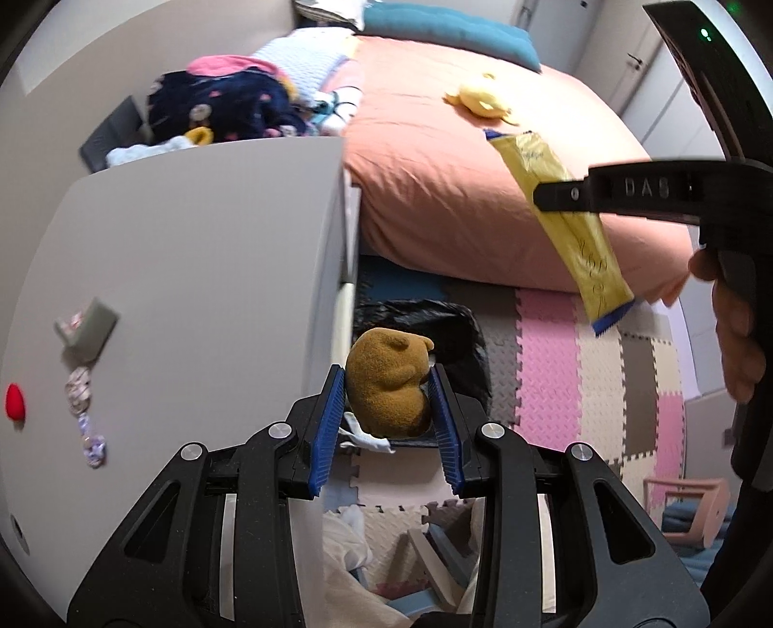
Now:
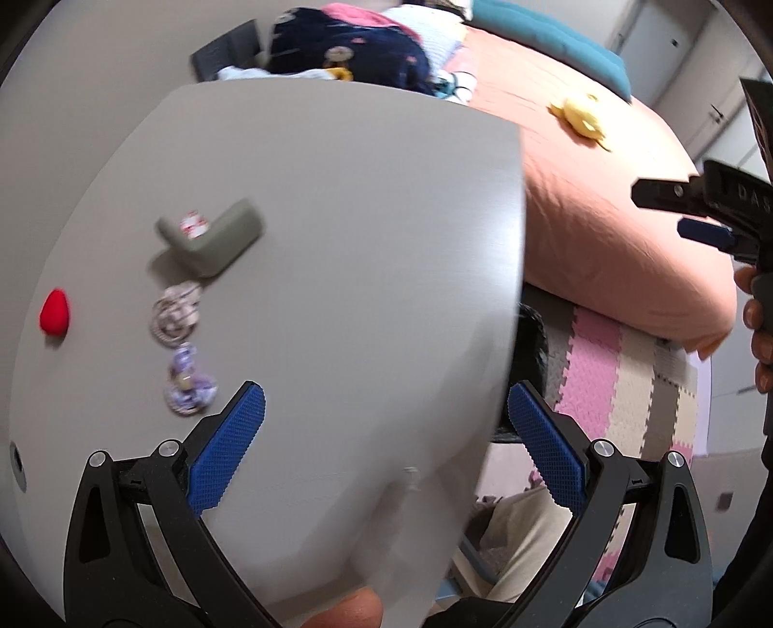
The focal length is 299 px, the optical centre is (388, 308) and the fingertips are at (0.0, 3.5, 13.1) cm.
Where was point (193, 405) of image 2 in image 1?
[97, 458]
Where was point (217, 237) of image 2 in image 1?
[84, 332]
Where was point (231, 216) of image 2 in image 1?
[88, 313]
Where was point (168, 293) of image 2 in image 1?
[70, 378]
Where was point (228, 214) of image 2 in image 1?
[87, 312]
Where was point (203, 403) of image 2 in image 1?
[99, 456]
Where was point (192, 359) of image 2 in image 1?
[88, 424]
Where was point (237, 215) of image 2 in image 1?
[91, 311]
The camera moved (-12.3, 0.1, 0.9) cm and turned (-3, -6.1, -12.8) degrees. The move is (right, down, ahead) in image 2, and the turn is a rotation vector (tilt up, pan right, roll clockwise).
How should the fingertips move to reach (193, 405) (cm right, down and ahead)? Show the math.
Match in image 1: (97, 458)
Lens distortion: too large to triangulate
Depth ~ 14.5 cm
Right of the camera ~ -11.8 cm
Down from the camera ~ 5.8 cm
Offset = (right, down, depth) - fingertips = (-11.8, 5.8, 14.5) - (0.0, 3.5, 13.1) = (-11.8, 2.3, 1.4) cm
If I closed now, would that point be between the fingertips? no
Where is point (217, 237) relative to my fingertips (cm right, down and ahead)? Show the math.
Match in image 1: (84, 332)
Lens distortion: too large to triangulate
Depth ~ 15.7 cm
Right of the camera ~ -10.4 cm
Down from the camera ~ -4.3 cm
Offset = (right, down, depth) - fingertips = (-10.4, -4.3, 15.7) - (0.0, 3.5, 13.1) = (-10.4, -7.8, 2.6) cm
If I closed now, would that point be between the fingertips? no
